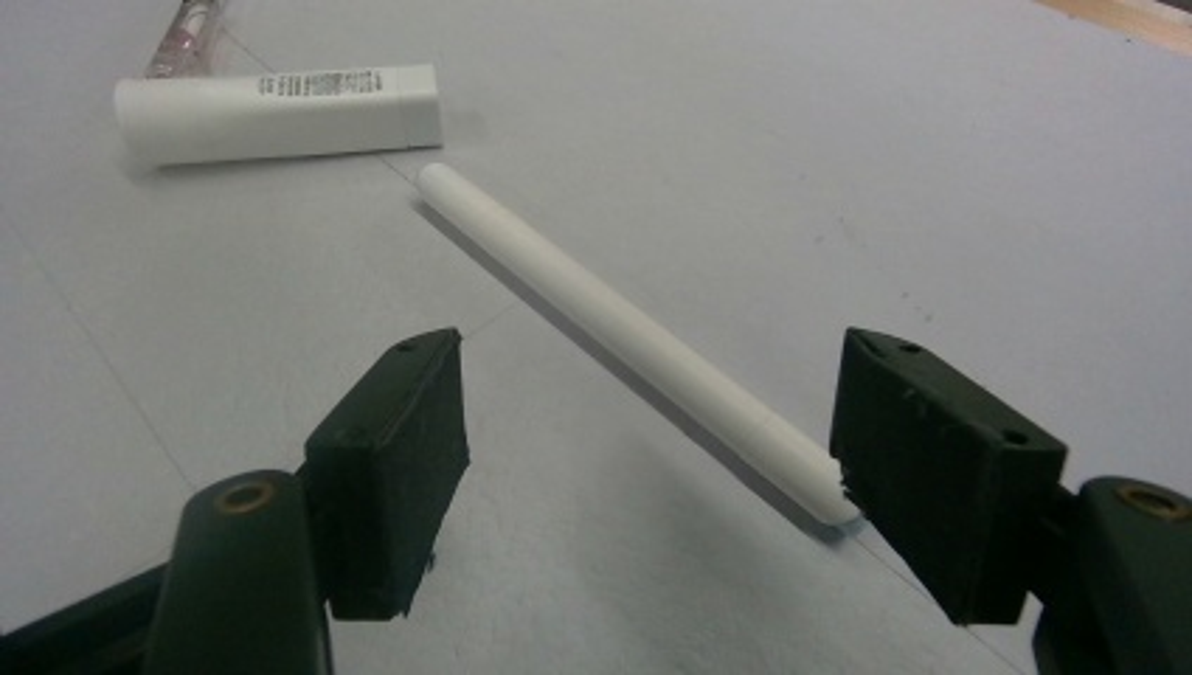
the tube span - 0.088 meters.
distance from the tube at (271, 108) to the thin white stick at (619, 330) - 0.122 meters.
max dimension of the thin white stick - 0.143 meters.
camera depth of the tube - 0.176 meters.
width of the tube - 0.023 meters.
depth to the thin white stick - 0.150 meters.
the thin white stick grip opening - 0.012 meters.
